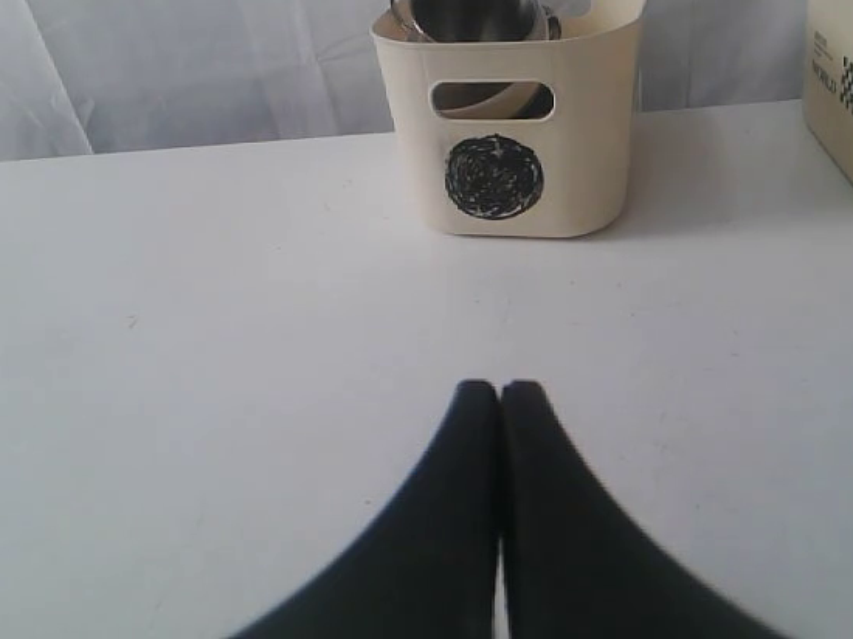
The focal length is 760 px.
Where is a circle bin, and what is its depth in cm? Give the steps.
Position in the image: (545, 177)
Edge pixels: (388, 96), (631, 96)
Size in the image = 631 - 388 = 243 px
Actual size ≈ 15.5 cm
Depth = focal length × actual size / size in the image = 760 × 15.5 / 243 = 48.5 cm
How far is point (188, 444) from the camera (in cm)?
38.4
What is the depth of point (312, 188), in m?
0.638
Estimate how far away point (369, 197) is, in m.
0.610
